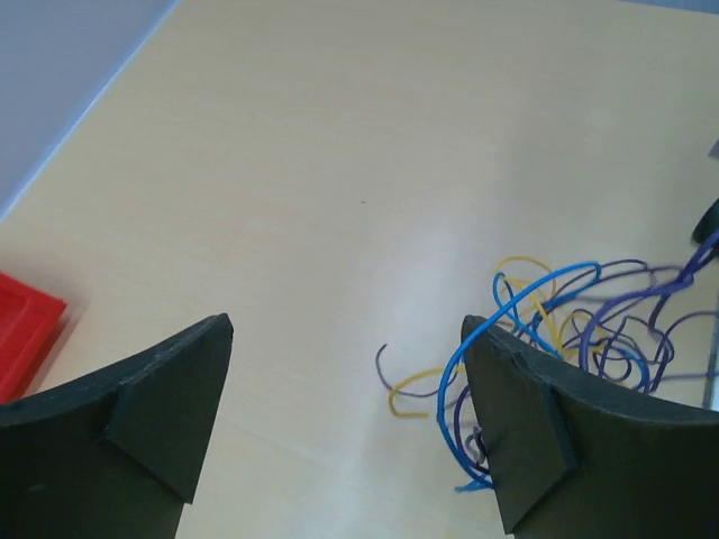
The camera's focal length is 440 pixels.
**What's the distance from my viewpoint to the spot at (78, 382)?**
approx. 9.0 cm

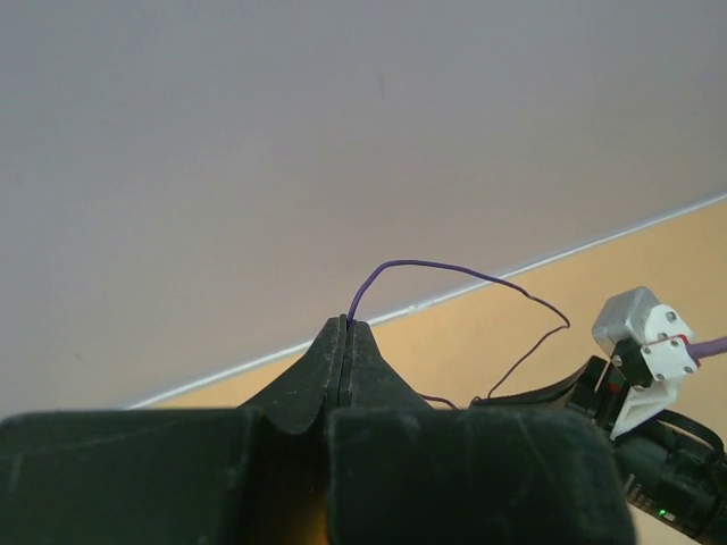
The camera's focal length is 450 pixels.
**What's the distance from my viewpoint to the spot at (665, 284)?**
approx. 55.8 cm

